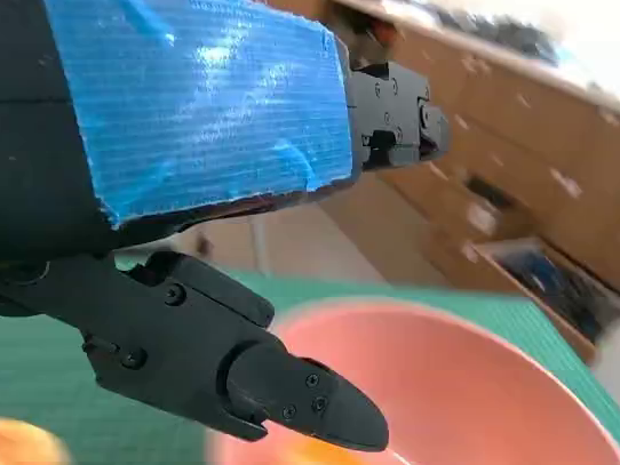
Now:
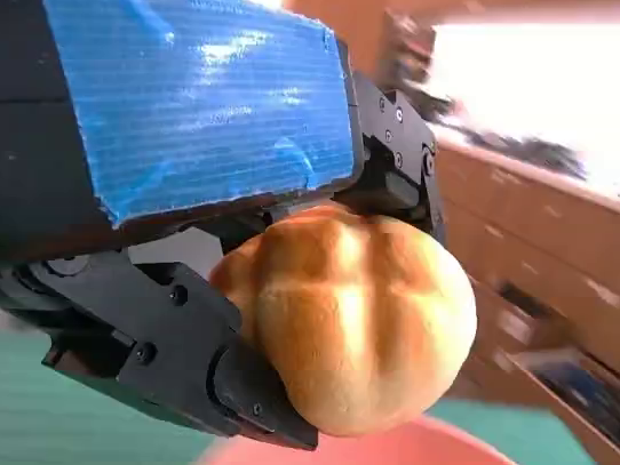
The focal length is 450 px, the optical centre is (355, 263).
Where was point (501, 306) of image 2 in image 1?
[469, 199]
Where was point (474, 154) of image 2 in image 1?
[443, 40]
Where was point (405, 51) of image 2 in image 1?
out of view
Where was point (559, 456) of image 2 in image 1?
[537, 335]
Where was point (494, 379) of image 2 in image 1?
[461, 269]
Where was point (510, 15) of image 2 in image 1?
out of view
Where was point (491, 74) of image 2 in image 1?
out of view
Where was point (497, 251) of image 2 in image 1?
[465, 144]
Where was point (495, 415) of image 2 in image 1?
[480, 302]
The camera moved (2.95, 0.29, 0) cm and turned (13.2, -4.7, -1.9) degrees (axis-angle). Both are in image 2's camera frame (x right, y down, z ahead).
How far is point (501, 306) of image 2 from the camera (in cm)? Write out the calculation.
In image 1: (469, 199)
Lens distortion: small
With the camera's turn undone = (469, 199) rotated by (-13.2, 4.7, 1.9) degrees = (509, 307)
Disparity in x = 509 - 501 = 8 px, too small to triangulate
Depth ~ 174.1 cm
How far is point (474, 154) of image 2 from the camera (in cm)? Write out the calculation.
In image 1: (443, 40)
Lens distortion: small
With the camera's turn undone = (443, 40) rotated by (-13.2, 4.7, 1.9) degrees = (479, 158)
Disparity in x = 479 - 474 = 5 px, too small to triangulate
Depth ~ 209.6 cm
